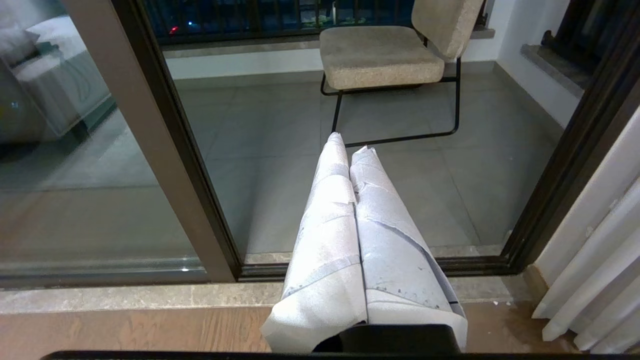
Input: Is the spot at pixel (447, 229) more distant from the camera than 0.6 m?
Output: yes
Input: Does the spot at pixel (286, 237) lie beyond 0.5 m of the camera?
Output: yes
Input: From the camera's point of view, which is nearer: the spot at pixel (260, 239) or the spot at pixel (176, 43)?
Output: the spot at pixel (260, 239)
